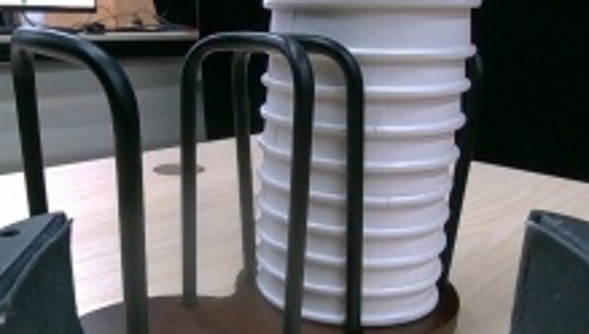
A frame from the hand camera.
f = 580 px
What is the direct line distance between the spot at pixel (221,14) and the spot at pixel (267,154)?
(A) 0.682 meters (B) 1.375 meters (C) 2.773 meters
(B) 1.375 meters
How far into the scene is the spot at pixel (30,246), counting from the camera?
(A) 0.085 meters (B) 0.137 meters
(A) 0.085 meters
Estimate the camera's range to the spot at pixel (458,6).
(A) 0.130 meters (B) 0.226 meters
(B) 0.226 meters
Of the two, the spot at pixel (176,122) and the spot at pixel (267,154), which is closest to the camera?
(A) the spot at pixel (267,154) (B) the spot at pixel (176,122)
(A) the spot at pixel (267,154)
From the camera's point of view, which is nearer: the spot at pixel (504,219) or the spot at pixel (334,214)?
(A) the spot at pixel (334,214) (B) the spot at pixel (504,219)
(A) the spot at pixel (334,214)
